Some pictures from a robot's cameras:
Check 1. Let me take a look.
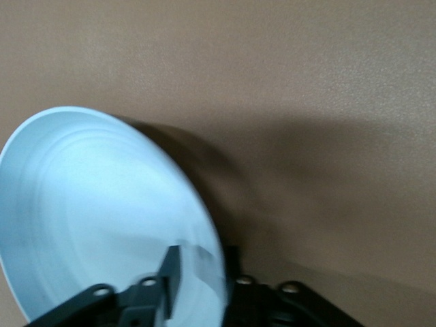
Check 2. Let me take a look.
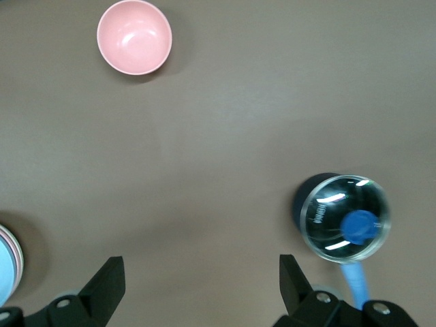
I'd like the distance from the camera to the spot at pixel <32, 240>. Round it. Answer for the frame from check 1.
21 cm

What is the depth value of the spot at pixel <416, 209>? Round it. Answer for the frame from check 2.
59 cm

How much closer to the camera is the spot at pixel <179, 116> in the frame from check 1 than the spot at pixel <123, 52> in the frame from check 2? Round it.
34 cm

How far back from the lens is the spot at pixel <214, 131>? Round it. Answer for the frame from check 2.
55 cm

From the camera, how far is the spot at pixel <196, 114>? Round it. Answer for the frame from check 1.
16 cm

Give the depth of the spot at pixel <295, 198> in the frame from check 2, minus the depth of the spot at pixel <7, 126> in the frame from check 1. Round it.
33 cm

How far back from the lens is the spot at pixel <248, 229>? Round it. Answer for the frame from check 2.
57 cm

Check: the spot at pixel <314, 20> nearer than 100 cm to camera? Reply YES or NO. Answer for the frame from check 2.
YES

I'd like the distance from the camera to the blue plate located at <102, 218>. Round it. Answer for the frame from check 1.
19 cm

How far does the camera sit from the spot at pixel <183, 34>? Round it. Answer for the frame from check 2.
53 cm

